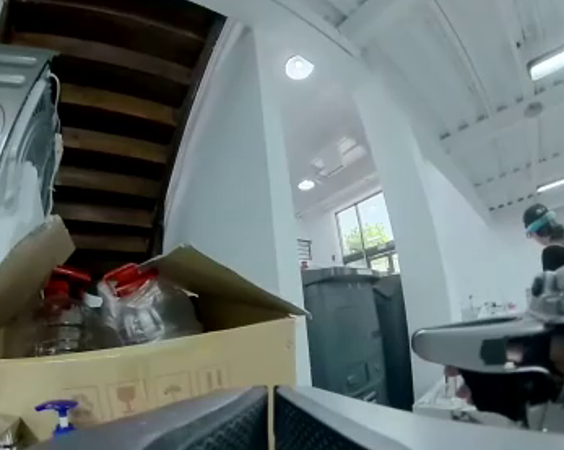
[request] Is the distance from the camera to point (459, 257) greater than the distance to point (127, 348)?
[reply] yes
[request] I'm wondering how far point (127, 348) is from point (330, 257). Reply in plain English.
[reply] Point (330, 257) and point (127, 348) sit about 21.3 ft from each other.
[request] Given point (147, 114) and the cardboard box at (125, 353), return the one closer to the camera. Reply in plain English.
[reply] Looking at point (147, 114) and the cardboard box at (125, 353), the camera sits closer to the cardboard box at (125, 353).
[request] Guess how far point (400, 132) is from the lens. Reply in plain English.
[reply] Point (400, 132) is at a depth of 4.5 ft.
